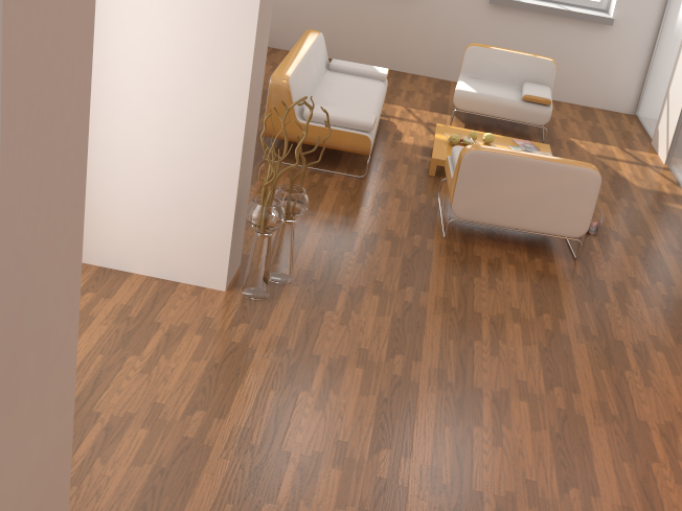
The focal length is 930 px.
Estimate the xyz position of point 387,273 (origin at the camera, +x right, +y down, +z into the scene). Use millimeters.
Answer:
(277, 105, 5515)

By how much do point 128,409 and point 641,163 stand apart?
6047 millimetres

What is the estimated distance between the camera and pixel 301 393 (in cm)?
423

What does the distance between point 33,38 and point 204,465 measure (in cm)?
211

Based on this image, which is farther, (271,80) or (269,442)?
(271,80)

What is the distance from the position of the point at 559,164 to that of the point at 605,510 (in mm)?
2618

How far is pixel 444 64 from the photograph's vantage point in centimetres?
1027

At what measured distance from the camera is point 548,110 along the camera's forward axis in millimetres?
8443

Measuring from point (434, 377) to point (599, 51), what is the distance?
6589 mm

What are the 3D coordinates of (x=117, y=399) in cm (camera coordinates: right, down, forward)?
(-95, 61, 397)

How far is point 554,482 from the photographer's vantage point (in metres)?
3.91

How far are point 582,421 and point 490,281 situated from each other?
142 cm

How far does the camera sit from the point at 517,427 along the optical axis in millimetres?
4237

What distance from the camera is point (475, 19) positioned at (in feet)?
32.9

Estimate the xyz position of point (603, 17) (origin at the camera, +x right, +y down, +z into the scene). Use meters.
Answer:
(2.79, -2.54, 9.76)

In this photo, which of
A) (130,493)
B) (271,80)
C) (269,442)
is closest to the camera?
(130,493)

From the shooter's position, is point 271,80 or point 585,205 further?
point 271,80

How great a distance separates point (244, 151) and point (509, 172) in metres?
1.94

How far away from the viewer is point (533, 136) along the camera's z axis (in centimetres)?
877

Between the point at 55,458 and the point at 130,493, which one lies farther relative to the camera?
the point at 130,493

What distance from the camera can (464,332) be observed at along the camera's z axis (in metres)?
4.99

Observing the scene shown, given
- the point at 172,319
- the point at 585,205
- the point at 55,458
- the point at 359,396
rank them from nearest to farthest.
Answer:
the point at 55,458 < the point at 359,396 < the point at 172,319 < the point at 585,205

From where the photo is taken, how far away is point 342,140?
269 inches
